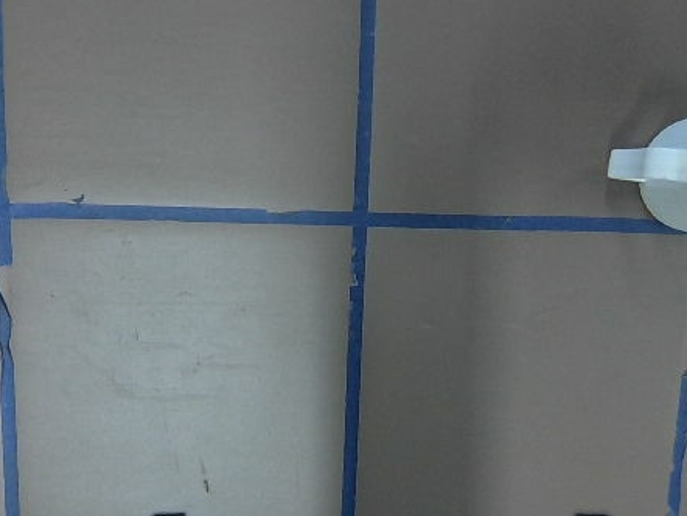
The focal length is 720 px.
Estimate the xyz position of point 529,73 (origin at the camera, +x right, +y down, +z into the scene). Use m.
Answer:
(0.123, -0.122, 0.488)

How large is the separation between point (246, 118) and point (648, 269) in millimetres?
297

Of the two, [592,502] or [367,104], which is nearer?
[367,104]

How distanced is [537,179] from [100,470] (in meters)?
0.367

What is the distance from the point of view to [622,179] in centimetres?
50.2

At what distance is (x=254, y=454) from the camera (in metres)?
0.509

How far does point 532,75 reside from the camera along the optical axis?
48.8 centimetres

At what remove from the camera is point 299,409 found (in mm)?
507

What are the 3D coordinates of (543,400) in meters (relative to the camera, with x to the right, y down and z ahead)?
(0.143, 0.102, 0.518)

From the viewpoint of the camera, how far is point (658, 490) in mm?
533

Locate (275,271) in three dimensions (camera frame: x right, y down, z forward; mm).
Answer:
(-47, 9, 493)

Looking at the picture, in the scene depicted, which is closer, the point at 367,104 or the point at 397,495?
the point at 367,104

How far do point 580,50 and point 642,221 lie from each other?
124 mm

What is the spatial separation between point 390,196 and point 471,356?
0.127 metres

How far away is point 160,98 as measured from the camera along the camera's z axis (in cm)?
47.4

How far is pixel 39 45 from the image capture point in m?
0.465

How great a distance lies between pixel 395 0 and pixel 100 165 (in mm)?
222

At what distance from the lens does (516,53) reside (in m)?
0.486

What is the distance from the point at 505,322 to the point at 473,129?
0.444 feet

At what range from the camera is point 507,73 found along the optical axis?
487 millimetres

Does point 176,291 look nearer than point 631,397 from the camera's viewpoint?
Yes
